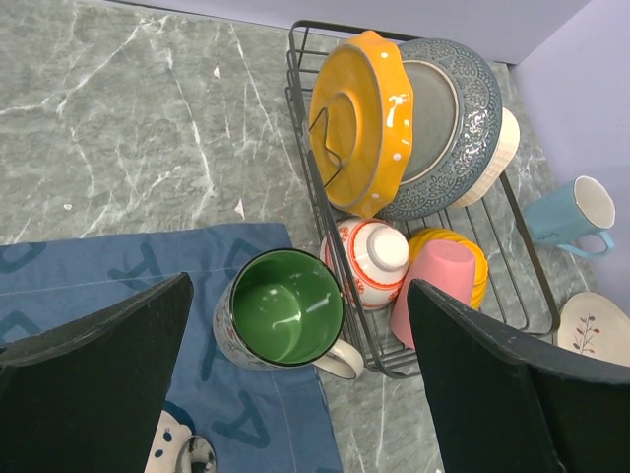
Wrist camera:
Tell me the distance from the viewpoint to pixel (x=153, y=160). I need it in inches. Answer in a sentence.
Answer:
The distance from the camera to pixel (x=153, y=160) is 17.3 in.
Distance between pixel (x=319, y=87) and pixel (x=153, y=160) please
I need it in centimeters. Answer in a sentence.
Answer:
Measured in 3D, the distance from pixel (x=319, y=87) to pixel (x=153, y=160) is 21.1 cm.
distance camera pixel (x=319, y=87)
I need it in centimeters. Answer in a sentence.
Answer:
Pixel (x=319, y=87) is at a depth of 45.4 cm.
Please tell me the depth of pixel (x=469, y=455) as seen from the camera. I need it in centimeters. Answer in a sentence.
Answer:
Pixel (x=469, y=455) is at a depth of 9.0 cm.
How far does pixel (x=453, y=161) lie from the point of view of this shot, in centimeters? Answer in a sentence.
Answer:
The distance between the lens and pixel (x=453, y=161) is 39.9 cm.
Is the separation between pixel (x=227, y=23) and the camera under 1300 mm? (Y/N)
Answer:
Y.
